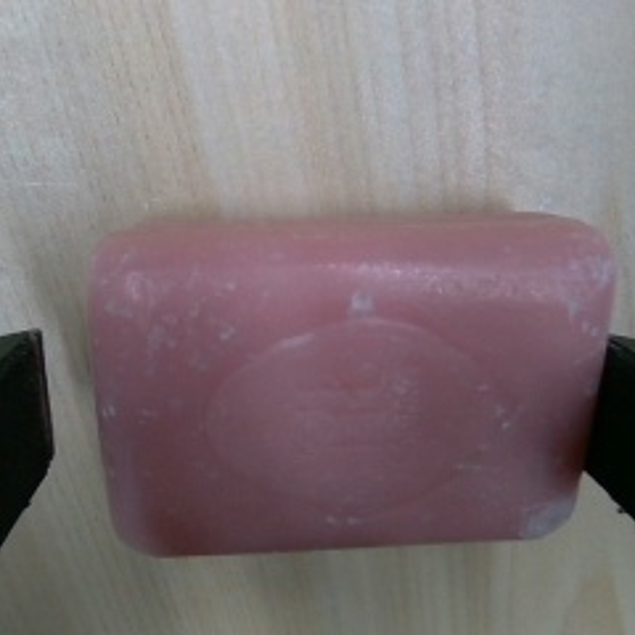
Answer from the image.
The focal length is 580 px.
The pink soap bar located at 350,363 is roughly 44mm across.
